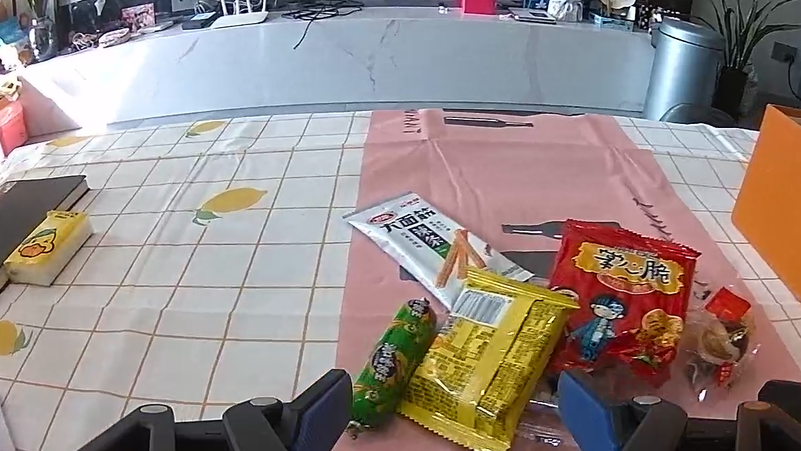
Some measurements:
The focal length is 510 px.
Prompt: Does the green sausage @ (x=392, y=361) have a width larger than 1 centimetre?
A) Yes
B) No
Response: A) Yes

Prompt: Which is closer to where the photo was taken from, the yellow packet @ (x=487, y=355) or the pink runner @ (x=521, y=172)?
A) the pink runner
B) the yellow packet
Response: B) the yellow packet

Prompt: The green sausage @ (x=392, y=361) — depth?
A) 41.7 centimetres
B) 71.3 centimetres
C) 122.0 centimetres
D) 24.4 centimetres
Response: D) 24.4 centimetres

Prompt: Please estimate the real-world length of the yellow packet @ (x=487, y=355), taking its longest visible dimension.
A) 5.3 centimetres
B) 14.3 centimetres
C) 8.7 centimetres
Response: C) 8.7 centimetres

Prompt: Would you say the white-green packet @ (x=413, y=233) or the red label @ (x=724, y=334) is farther from the camera?
A) the red label
B) the white-green packet
Response: B) the white-green packet

Prompt: Which object lies further away from the lens, the red bag @ (x=622, y=301) or the yellow box @ (x=47, y=246)?
A) the red bag
B) the yellow box
Response: B) the yellow box

Prompt: what is distance between the yellow packet @ (x=487, y=355) and the white-green packet @ (x=413, y=233)
A) 6.9 centimetres
B) 13.8 centimetres
Response: B) 13.8 centimetres

